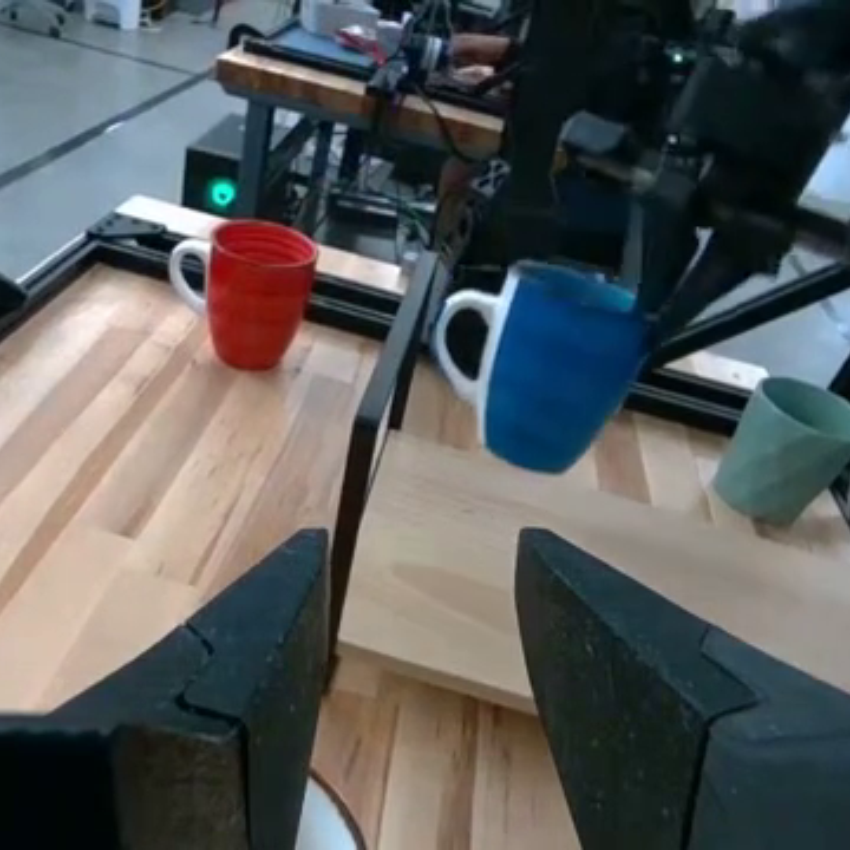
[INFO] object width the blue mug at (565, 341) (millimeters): 115
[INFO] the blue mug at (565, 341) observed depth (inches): 15.8
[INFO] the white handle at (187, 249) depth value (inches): 26.8
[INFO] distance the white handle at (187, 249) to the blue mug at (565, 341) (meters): 0.401
